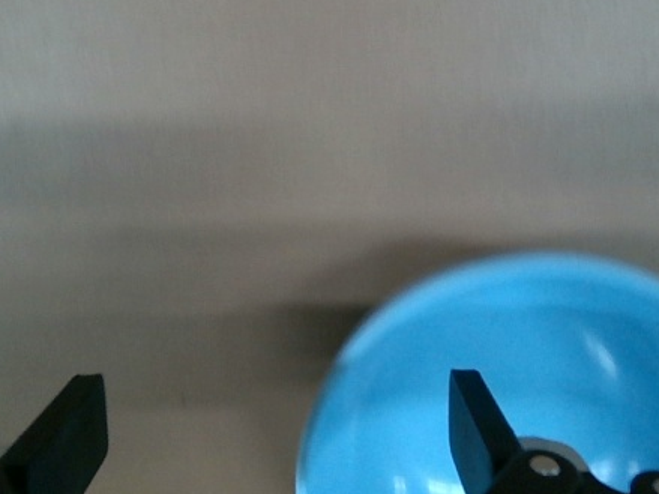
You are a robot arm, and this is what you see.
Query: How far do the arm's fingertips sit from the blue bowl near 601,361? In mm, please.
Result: 111 millimeters away.
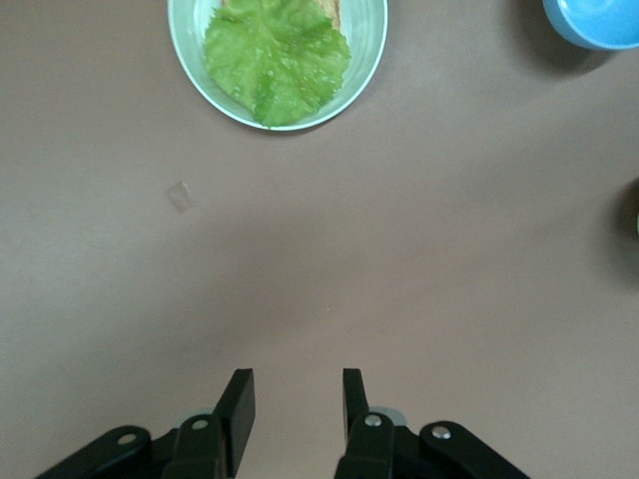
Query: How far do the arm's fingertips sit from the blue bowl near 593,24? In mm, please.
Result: 433 millimeters away.
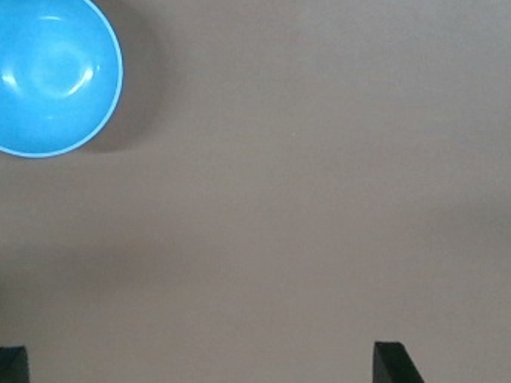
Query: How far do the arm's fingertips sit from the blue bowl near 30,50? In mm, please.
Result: 373 millimeters away.
